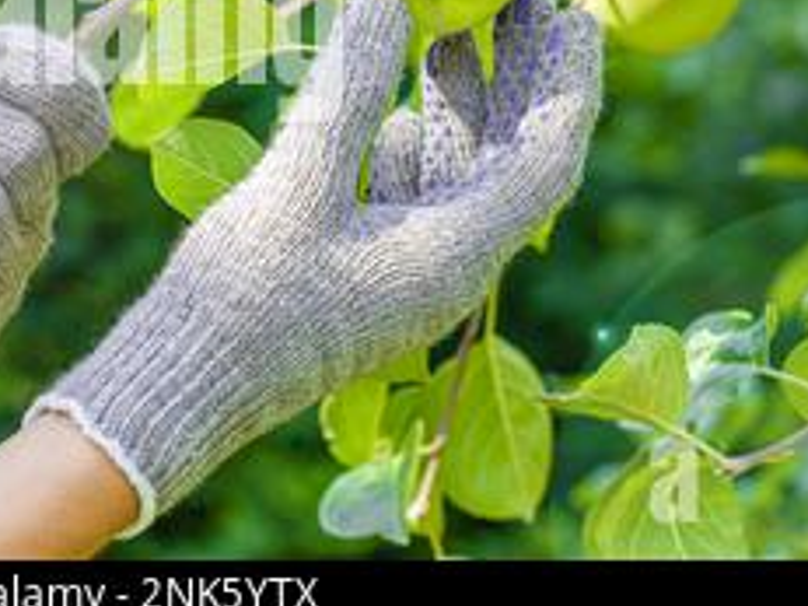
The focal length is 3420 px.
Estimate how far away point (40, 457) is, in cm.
105.9
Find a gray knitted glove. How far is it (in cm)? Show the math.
Pixel: (341, 253)
Opposite edges: (110, 450), (585, 15)
Size in the image = sqrt((585 - 110)^2 + (450 - 15)^2) = 644 px
Physical size ≈ 20.1 cm
Distance = focal length * physical size / size in the image = 3420 * 20.1 / 644 = 106.7 cm
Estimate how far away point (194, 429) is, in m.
1.062
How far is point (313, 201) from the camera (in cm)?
106.5
